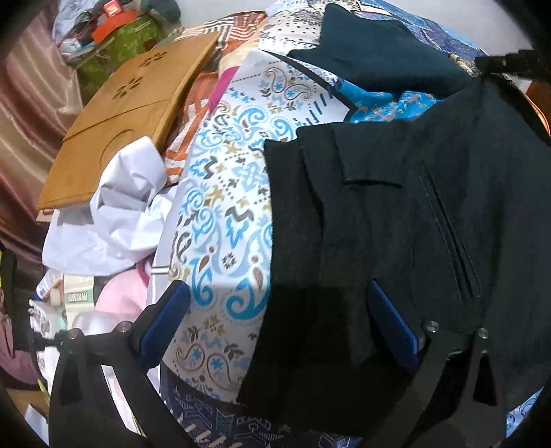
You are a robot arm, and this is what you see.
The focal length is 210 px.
### In three-dimensional space, how far apart are point (159, 353) and the patterned bedspread at (224, 206)? Round it.
8 cm

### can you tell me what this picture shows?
a gripper is over a dark garment lying on a white fabric with blue and brown paisley patterns, with a wooden board and other bits and pieces off to the left.

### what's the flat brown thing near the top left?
a wooden board

### Can you estimate how far point (126, 93) is from point (174, 118)? Round it.
17 cm

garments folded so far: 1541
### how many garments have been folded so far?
1541 garments have been folded so far.

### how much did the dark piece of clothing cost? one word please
unknown

### Quick one: depth of the patterned bedspread at (224, 206)? Round it.
11 cm

